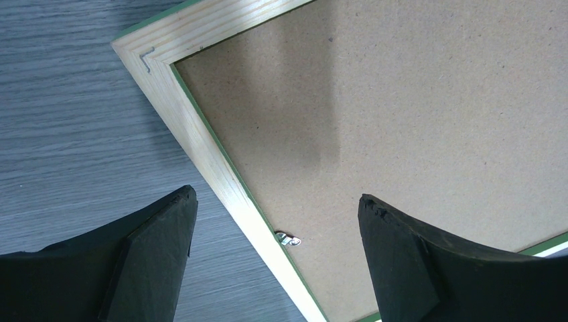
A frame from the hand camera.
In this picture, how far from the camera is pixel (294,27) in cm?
Roughly 13.3 centimetres.

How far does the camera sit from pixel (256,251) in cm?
Roughly 22.0 centimetres.

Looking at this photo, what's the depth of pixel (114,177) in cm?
Roughly 15.7 centimetres.

